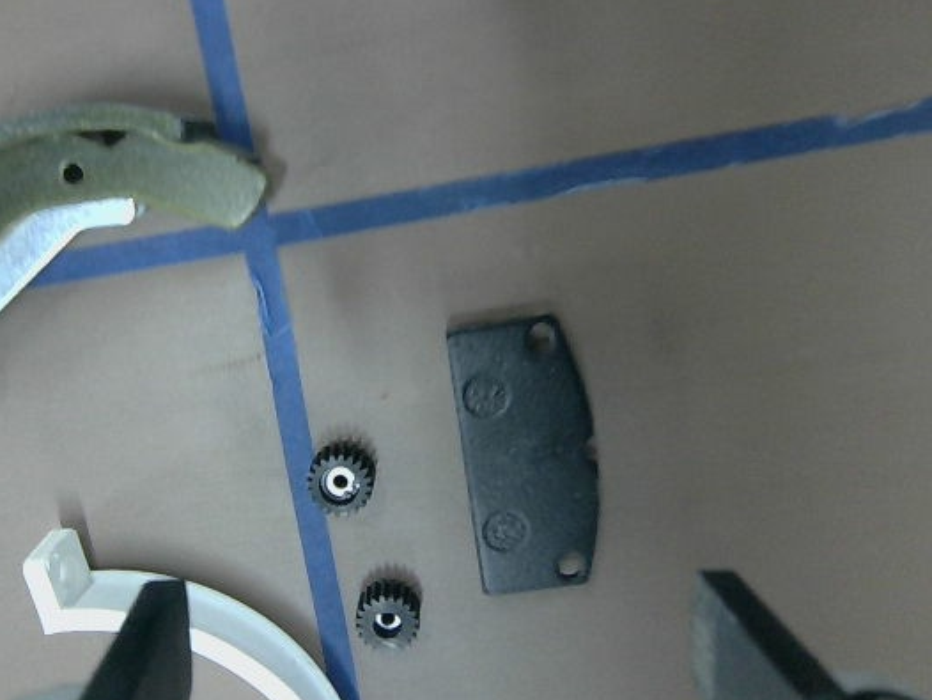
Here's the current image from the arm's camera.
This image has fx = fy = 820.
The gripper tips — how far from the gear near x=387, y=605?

About 4.7 inches.

